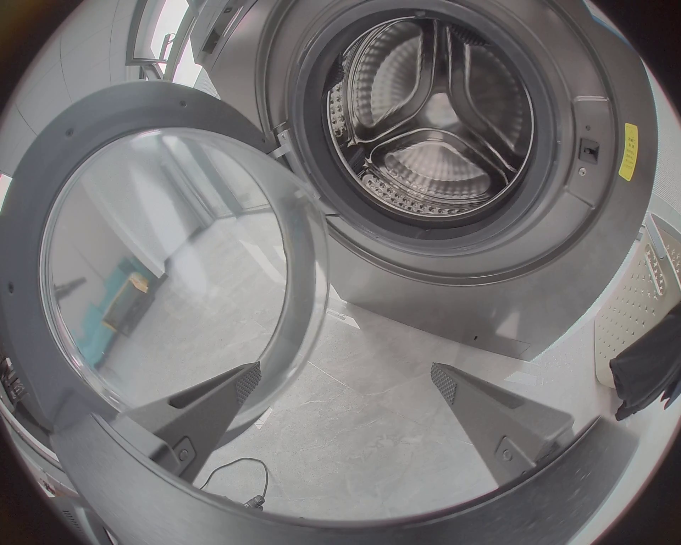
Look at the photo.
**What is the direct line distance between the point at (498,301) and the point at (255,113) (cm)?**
~50.2 centimetres

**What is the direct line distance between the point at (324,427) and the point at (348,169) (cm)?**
~60.6 centimetres

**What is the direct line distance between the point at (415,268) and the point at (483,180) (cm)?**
~31.1 centimetres

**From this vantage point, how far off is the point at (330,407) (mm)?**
~427 millimetres

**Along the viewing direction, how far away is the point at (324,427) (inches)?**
~15.5 inches

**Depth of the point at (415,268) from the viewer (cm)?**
~31.4 centimetres

